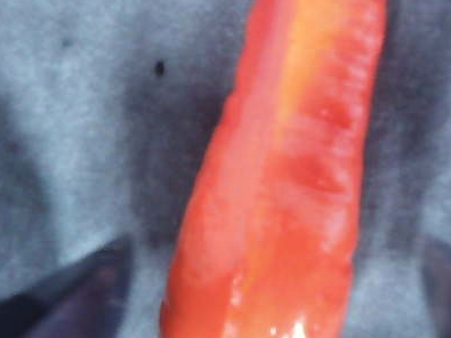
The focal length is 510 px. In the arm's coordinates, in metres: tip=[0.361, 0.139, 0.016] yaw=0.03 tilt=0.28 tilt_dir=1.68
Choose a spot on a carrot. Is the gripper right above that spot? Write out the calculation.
Carrot: pixel (287, 151)
Spot straight below the gripper: (278, 247)
Offset right in the picture ~ 0.002 m
Offset up in the picture ~ 0.028 m
Picture right, in the arm's axes = (cos(yaw), sin(yaw)) = (cos(0.03), sin(0.03)) = (1.000, 0.030)
Picture up, in the arm's axes = (-sin(yaw), cos(yaw)) = (-0.030, 1.000)
Move = offset right * picture right + offset up * picture up = 0.002 * (1.000, 0.030) + 0.028 * (-0.030, 1.000) = (0.001, 0.028) m
Goal = tip + move = (0.361, 0.139) + (0.001, 0.028) = (0.362, 0.167) m
Distance to move = sqrt(0.001**2 + 0.028**2) = 0.028 m
Lined up (within 0.02 m)? 0.028 >= 0.02, so no
